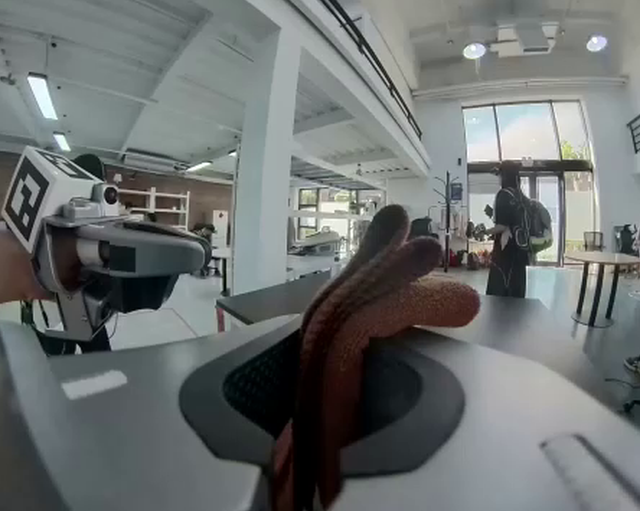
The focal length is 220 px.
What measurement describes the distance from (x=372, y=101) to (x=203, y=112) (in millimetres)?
2468

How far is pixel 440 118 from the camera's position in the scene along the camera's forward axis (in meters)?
4.85

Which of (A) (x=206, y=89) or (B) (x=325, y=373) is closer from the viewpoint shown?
(B) (x=325, y=373)

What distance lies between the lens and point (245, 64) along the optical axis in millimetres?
1602

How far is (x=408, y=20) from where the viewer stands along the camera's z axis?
9.470 feet

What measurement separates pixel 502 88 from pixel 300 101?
559.0cm

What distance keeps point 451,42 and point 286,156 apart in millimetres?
6156

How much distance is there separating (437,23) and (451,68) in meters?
1.54

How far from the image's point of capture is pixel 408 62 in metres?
3.90

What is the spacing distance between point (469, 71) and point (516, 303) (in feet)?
21.76

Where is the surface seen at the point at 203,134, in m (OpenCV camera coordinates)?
(-2.187, -2.119, 3.317)

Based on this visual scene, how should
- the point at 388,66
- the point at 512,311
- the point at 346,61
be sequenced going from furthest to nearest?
the point at 388,66, the point at 346,61, the point at 512,311

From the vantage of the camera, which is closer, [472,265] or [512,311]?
[512,311]

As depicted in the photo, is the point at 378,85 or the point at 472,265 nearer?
the point at 378,85

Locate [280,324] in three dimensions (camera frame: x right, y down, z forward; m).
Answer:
(-0.018, 0.032, 0.100)

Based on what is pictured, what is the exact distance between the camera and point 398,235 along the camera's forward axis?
0.08m

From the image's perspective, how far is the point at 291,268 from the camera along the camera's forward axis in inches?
63.07

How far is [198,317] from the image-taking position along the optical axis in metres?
2.75

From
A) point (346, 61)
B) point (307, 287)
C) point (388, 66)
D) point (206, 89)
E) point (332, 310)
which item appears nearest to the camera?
point (332, 310)

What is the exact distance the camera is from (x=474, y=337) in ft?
1.96

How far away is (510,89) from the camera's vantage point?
11.089ft

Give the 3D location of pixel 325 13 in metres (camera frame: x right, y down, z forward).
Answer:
(0.011, -1.981, 1.105)

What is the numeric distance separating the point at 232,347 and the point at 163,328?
3027 mm
